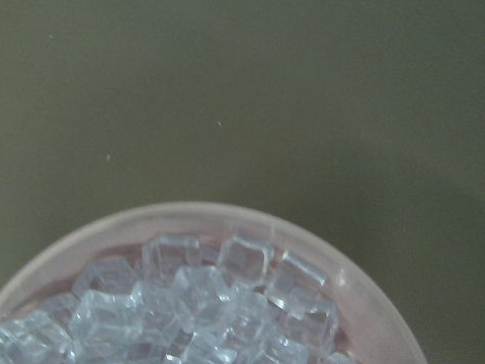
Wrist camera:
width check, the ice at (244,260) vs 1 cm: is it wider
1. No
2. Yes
2
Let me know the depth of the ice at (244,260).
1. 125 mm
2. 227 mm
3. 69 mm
2
